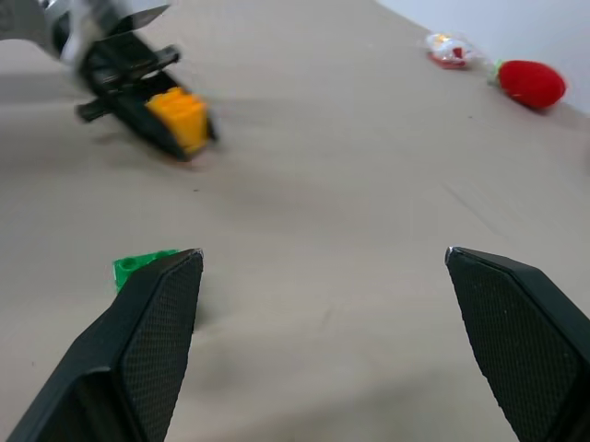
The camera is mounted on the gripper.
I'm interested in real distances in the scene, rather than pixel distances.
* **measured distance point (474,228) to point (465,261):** 242 millimeters.
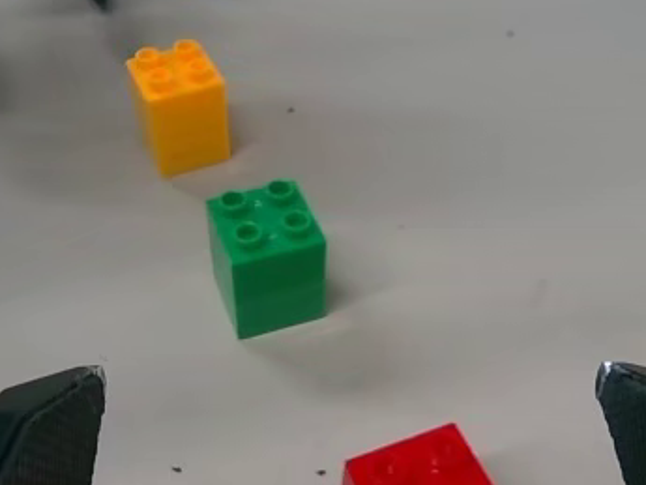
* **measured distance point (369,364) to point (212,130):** 117 millimeters.
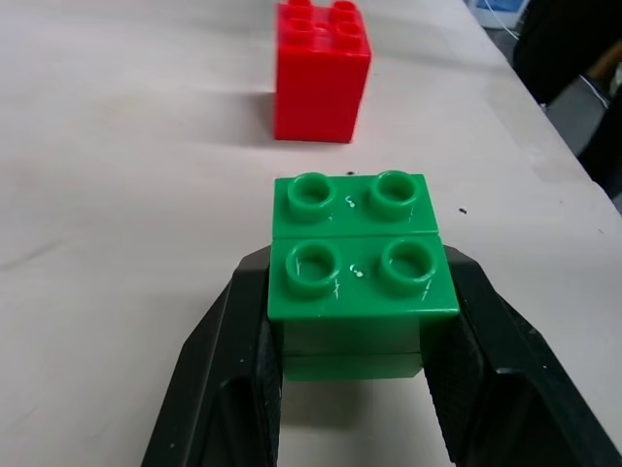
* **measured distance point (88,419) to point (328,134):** 119 millimeters.
